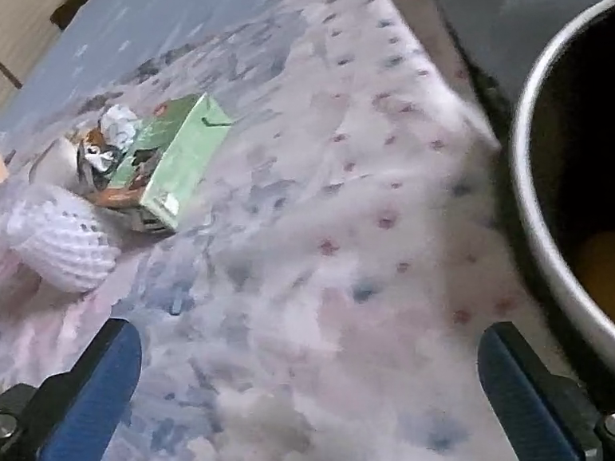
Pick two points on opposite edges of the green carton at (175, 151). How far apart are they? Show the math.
Real span: about 9.0 cm
Edges: (128, 223), (211, 98)
Apparent span = sqrt((211 - 128)^2 + (223 - 98)^2) = 150 px
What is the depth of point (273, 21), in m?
0.38
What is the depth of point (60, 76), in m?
1.00
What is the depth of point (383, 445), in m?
0.14
